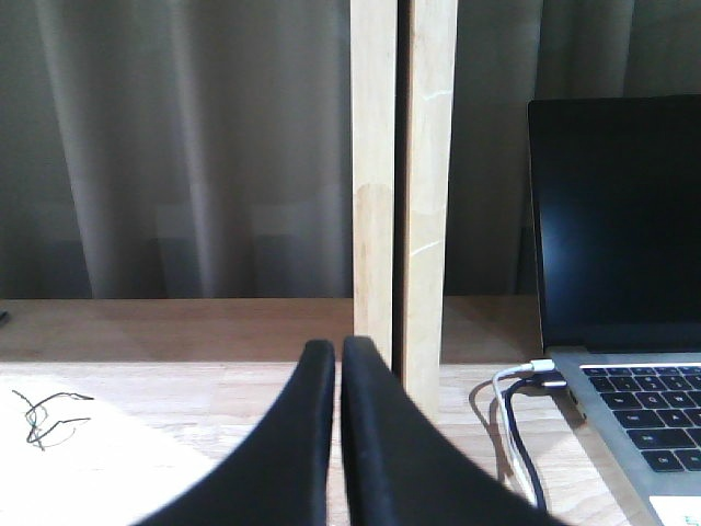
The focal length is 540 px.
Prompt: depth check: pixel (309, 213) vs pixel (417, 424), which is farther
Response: Pixel (309, 213)

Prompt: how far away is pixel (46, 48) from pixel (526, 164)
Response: 0.516 m

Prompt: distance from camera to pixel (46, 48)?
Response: 0.561 m

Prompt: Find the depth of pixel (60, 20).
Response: 0.554 m

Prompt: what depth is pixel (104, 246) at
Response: 0.633 m

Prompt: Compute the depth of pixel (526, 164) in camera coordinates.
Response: 0.589 m

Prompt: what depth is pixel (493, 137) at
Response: 0.584 m

